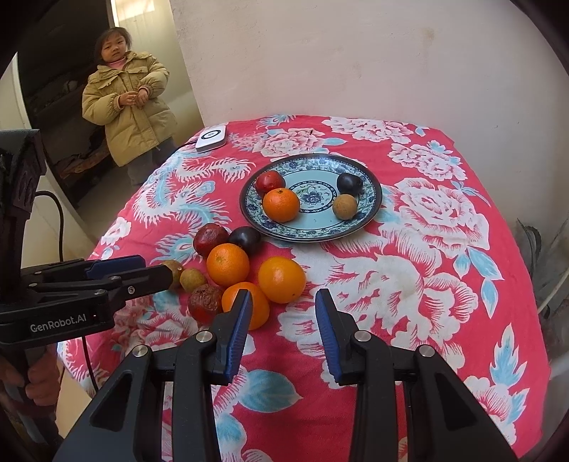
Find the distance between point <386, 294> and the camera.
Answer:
0.149 metres
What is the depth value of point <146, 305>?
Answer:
0.169 metres
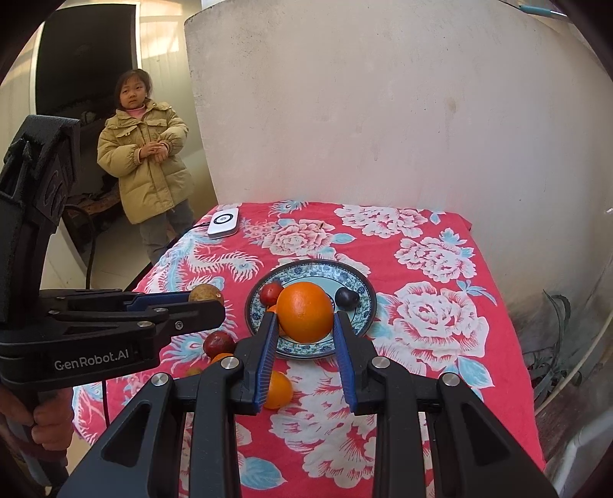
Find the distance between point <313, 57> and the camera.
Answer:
0.307 metres
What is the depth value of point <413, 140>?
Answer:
0.362 metres
